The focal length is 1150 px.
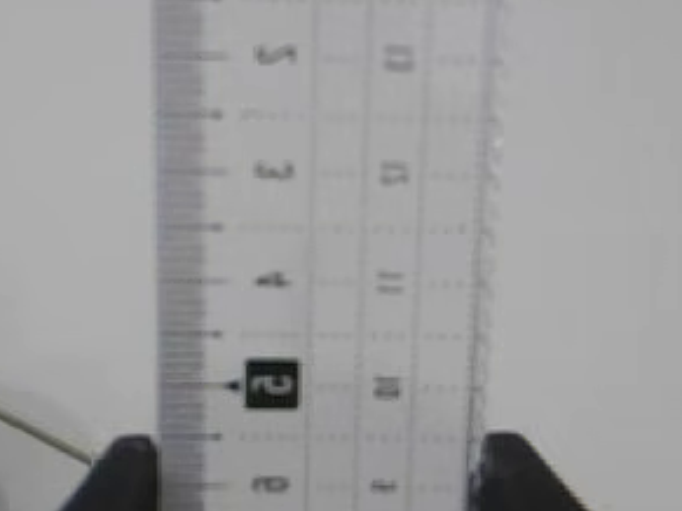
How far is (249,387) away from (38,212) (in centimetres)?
32.6

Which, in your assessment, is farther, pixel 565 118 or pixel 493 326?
pixel 565 118

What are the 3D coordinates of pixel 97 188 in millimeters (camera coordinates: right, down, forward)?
(-91, -25, 428)

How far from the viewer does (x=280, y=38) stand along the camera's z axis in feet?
0.340

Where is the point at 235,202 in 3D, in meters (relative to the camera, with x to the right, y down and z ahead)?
(-0.010, -0.005, 0.107)

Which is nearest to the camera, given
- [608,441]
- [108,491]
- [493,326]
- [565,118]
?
[108,491]

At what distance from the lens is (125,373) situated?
0.366 meters

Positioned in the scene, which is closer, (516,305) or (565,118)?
(516,305)

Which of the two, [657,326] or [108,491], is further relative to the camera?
[657,326]

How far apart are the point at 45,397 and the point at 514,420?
5.73 inches

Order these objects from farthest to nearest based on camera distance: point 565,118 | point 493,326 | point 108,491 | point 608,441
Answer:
point 565,118, point 493,326, point 608,441, point 108,491

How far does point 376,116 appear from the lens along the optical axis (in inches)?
4.22

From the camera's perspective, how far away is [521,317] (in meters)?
0.383

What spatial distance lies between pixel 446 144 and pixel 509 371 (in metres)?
0.266

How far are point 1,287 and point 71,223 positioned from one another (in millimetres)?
37

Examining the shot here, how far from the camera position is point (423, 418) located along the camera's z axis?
114 millimetres

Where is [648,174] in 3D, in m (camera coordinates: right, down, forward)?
(0.115, -0.030, 0.434)

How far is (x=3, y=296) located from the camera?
1.279 ft

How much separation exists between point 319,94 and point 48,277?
0.308 m

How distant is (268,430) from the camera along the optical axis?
0.112 m

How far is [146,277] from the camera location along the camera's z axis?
39.6cm

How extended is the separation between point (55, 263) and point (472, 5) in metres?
0.316

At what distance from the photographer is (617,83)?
0.475 meters
